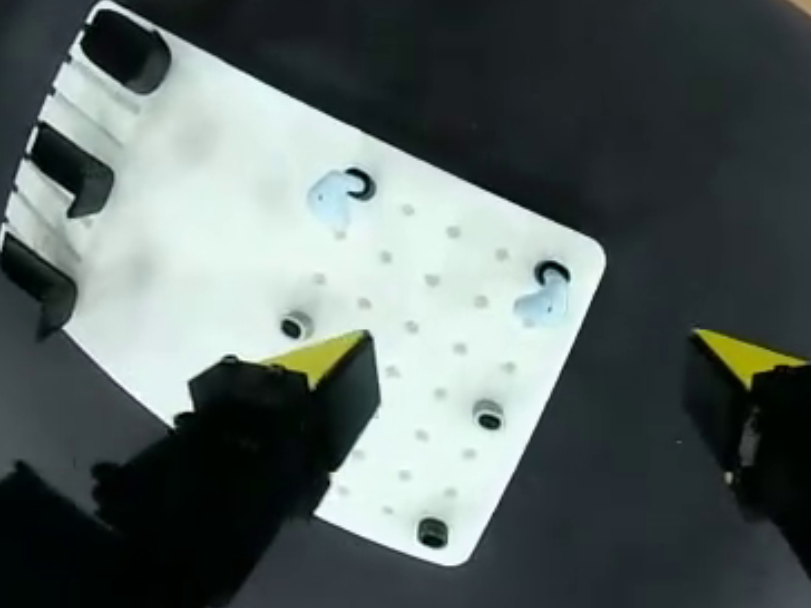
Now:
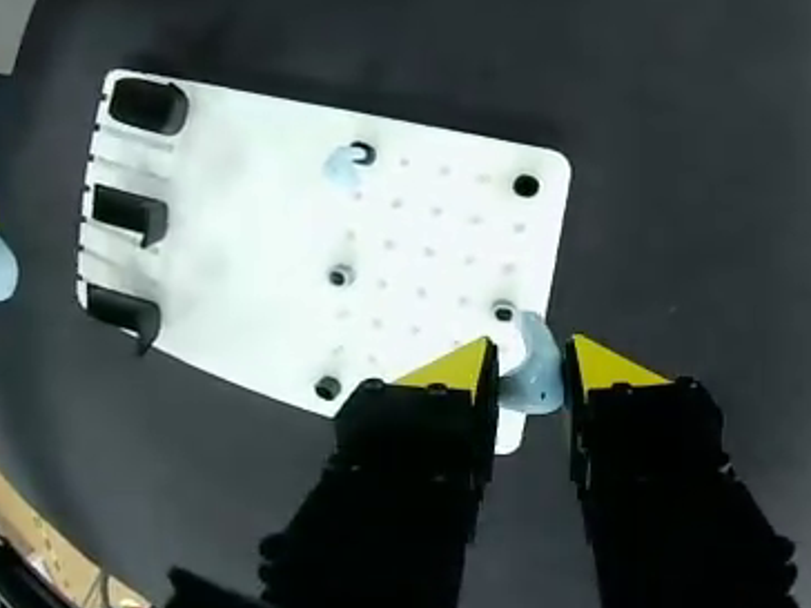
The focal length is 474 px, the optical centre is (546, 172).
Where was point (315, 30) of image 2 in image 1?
[339, 22]
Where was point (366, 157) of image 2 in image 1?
[363, 190]
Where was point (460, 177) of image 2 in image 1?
[471, 243]
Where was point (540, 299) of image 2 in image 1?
[533, 411]
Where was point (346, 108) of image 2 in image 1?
[354, 124]
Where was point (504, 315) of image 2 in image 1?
[490, 422]
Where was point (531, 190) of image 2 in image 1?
[554, 280]
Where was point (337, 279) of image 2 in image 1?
[291, 330]
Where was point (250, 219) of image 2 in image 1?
[205, 224]
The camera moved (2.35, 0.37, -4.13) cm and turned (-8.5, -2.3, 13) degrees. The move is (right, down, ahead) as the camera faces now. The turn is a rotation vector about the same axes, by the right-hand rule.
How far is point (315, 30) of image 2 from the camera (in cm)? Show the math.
In image 1: (339, 22)
Lens distortion: too large to triangulate
Estimated depth ≈ 22.7 cm
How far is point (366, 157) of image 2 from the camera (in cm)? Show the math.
In image 1: (363, 190)
Lens distortion: too large to triangulate
Estimated depth ≈ 20.9 cm
